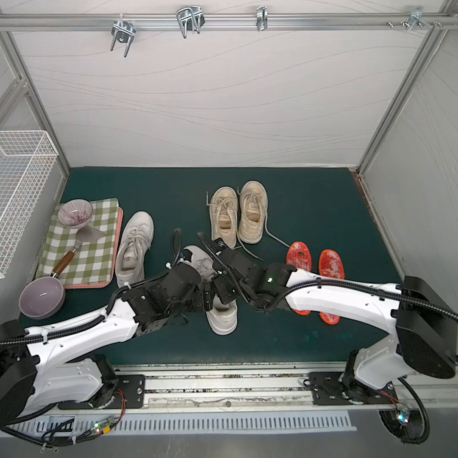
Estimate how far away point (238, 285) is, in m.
0.623
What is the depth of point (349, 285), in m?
0.513
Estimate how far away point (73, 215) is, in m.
1.075
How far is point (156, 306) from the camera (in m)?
0.607
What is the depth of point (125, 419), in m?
0.720
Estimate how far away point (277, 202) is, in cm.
111.5
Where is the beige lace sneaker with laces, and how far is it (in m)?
(253, 202), 1.052 m
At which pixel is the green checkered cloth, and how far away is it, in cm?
(94, 263), 96.6 cm
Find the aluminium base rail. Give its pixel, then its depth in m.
(174, 391), 0.765 m
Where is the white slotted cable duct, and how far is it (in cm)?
(287, 423), 71.7 cm
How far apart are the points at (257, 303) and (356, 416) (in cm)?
42.1
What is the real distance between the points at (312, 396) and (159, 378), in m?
0.377
